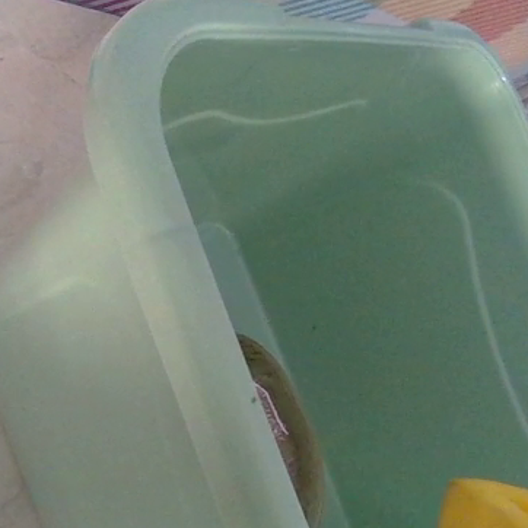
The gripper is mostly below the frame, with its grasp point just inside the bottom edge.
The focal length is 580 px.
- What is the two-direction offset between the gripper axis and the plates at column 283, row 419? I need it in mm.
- You'd move 57 millimetres right and 143 millimetres down.
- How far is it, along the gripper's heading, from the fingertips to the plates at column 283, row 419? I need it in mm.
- I'd say 207 millimetres.
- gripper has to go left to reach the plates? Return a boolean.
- false
